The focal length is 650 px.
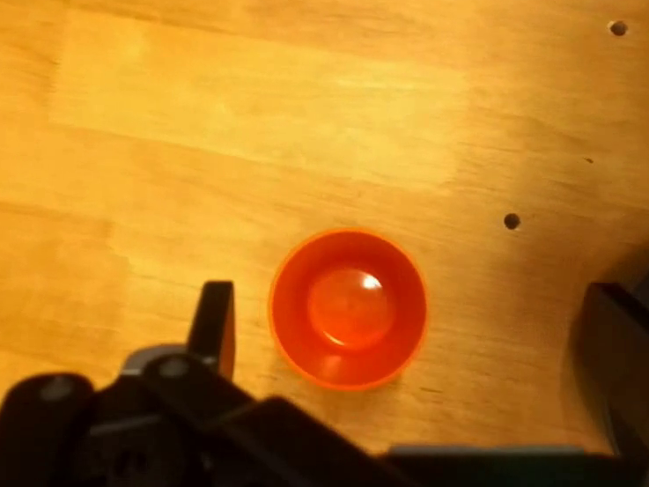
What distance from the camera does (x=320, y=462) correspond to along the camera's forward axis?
8.5 cm

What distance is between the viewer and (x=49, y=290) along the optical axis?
0.411m

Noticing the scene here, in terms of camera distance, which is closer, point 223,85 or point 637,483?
point 637,483

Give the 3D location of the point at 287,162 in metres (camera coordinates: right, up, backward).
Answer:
(-0.024, 0.051, -0.406)

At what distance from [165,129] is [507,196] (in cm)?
21.9

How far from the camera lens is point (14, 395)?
10.3cm

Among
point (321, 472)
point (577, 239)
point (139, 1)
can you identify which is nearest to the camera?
point (321, 472)

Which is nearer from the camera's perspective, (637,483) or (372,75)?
(637,483)

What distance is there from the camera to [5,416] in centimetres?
9.8

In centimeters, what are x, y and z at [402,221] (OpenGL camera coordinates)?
(4.7, 1.3, -39.6)

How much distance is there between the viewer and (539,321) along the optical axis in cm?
38.4

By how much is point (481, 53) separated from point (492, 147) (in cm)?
6.0

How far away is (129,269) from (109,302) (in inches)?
0.96

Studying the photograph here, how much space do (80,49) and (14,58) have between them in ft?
0.156

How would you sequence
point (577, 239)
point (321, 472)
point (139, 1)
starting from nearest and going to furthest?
1. point (321, 472)
2. point (577, 239)
3. point (139, 1)

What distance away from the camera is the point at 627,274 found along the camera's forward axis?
382 millimetres

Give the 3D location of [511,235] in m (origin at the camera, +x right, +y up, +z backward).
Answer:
(0.110, 0.005, -0.390)

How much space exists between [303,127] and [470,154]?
0.104m

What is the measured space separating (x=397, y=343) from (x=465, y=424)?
64 mm

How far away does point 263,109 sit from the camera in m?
0.411

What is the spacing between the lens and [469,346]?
38.5 cm

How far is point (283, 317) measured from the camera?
357 millimetres

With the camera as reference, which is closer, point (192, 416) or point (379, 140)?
point (192, 416)
